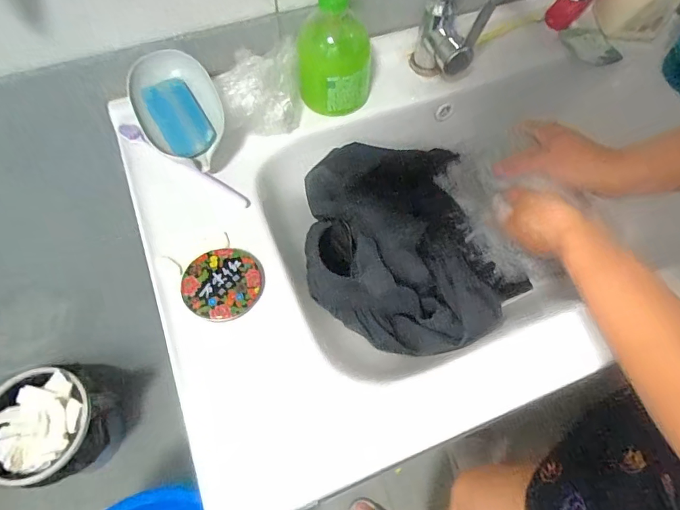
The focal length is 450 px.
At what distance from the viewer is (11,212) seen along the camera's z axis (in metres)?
0.648

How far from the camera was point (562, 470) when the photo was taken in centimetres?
50.2

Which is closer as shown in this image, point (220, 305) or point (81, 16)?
point (220, 305)

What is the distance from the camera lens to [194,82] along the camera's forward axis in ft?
1.508

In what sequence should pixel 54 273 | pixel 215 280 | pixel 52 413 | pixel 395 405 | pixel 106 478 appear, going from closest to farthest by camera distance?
1. pixel 395 405
2. pixel 215 280
3. pixel 54 273
4. pixel 52 413
5. pixel 106 478

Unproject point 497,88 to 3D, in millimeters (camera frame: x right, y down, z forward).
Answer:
(209, -221, 593)

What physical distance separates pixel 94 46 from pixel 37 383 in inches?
28.91

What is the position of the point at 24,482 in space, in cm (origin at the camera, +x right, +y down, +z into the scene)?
(-58.7, 42.3, 82.8)

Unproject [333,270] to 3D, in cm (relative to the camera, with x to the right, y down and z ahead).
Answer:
(-0.7, 1.5, 44.0)

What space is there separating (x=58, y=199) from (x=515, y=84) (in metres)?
0.678

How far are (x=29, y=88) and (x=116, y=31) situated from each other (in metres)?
0.120

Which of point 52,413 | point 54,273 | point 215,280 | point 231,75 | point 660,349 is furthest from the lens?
point 52,413

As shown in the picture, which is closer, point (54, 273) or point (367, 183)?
point (367, 183)

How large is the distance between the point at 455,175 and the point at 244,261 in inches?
13.35

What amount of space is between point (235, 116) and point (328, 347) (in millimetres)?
257

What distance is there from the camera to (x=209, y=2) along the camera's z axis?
48.4cm

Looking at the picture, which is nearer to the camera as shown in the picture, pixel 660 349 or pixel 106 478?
pixel 660 349

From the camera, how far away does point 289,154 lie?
548mm

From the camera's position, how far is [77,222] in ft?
2.373

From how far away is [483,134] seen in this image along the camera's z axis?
0.633 m

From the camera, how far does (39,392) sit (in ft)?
2.955

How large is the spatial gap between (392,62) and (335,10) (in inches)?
6.16

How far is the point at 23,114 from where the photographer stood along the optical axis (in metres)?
0.524
